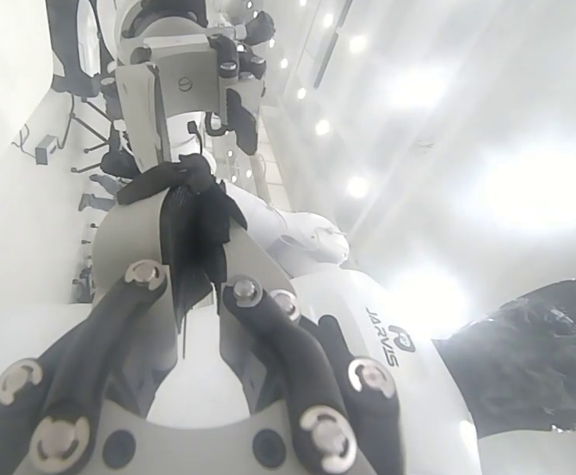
the spot at (65, 158) vs the spot at (461, 470) closest - the spot at (461, 470)
the spot at (23, 315) camera distance - 40.4cm
the spot at (341, 376) depth (from camera) - 8.0cm
the spot at (444, 369) observed depth - 50.7cm
